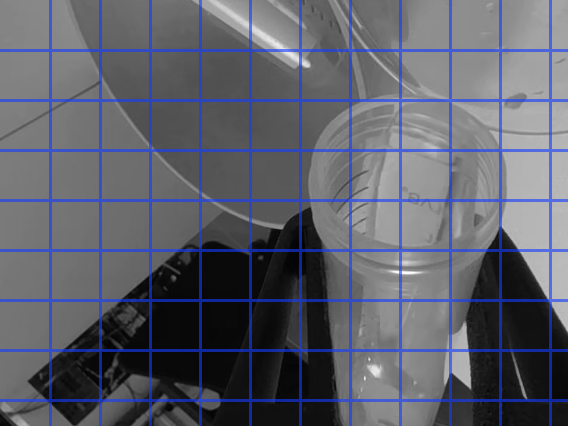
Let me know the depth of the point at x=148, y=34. Approx. 10.8 inches.
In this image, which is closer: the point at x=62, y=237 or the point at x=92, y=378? The point at x=62, y=237.
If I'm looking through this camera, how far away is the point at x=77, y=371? Approx. 102.6 inches.
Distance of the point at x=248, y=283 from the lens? Approx. 54.4 inches.
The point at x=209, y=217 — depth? Approx. 33.4 inches.
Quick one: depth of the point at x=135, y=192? Approx. 23.0 inches.
